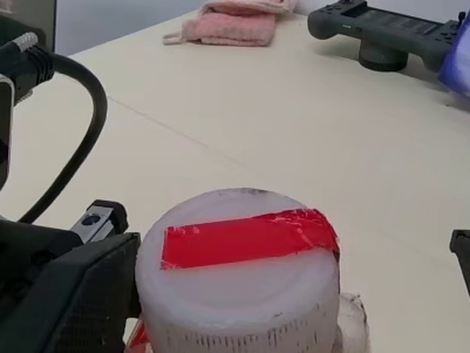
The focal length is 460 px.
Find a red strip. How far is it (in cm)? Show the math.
Pixel: (288, 232)
Endpoints: (163, 246), (332, 230)
Size in pixels = √((332 − 163)² + (246 − 230)²) = 170 px
Actual size ≈ 3.6 cm
Distance from the camera = focal length × actual size / size in pixels = 460 × 3.6 / 170 = 9.7 cm
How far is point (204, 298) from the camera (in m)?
0.087
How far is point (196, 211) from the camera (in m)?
0.107
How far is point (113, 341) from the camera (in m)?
0.082
